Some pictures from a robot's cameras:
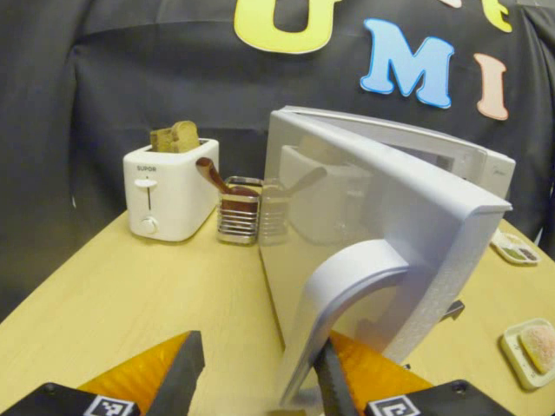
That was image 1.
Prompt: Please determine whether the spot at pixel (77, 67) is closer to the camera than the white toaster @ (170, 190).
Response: no

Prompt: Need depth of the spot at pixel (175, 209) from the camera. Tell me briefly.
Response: About 438 mm from the camera.

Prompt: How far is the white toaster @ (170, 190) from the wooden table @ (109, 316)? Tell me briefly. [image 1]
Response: approx 239 mm

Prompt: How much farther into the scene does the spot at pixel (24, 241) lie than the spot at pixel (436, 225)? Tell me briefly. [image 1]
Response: The spot at pixel (24, 241) is 432 mm farther back.

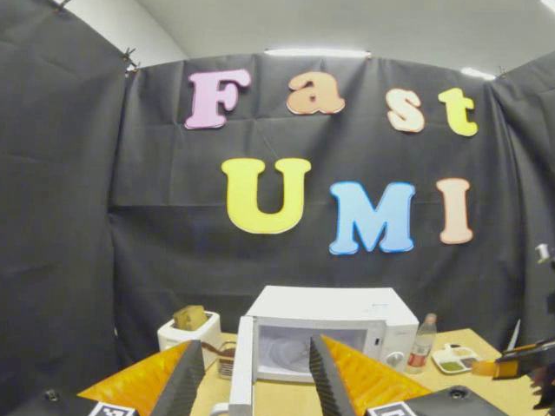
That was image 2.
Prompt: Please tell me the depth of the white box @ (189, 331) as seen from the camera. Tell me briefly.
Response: 693 mm or so.

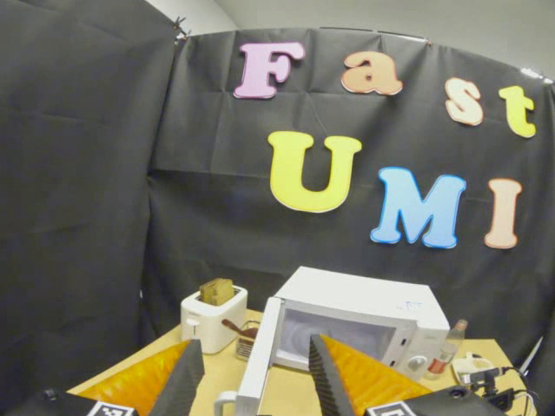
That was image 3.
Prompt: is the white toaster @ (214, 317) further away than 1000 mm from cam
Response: no

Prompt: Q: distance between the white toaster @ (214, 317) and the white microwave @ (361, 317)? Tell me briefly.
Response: Close to 371 mm.

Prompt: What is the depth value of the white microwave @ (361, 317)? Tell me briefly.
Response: Maybe 559 mm.

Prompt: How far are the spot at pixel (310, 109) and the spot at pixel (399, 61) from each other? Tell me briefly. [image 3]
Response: My estimate is 492 mm.

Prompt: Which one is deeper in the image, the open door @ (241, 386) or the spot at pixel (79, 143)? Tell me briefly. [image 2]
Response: My answer is the spot at pixel (79, 143).

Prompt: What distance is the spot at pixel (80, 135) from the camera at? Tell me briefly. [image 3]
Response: 730 mm from the camera.

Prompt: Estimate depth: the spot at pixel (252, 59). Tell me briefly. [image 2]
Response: Maybe 1182 mm.

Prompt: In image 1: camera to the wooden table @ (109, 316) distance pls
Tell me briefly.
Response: Approximately 278 mm.

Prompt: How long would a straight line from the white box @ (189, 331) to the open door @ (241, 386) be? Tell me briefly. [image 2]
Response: They're about 419 mm apart.

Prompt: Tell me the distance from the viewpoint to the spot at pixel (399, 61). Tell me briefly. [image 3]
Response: I'd estimate 951 mm.

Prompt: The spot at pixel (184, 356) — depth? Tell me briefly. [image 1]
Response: That's 105 mm.

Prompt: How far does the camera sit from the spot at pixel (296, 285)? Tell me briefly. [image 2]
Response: It's 1058 mm away.

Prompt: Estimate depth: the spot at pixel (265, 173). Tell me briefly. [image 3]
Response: The spot at pixel (265, 173) sits about 1052 mm away.

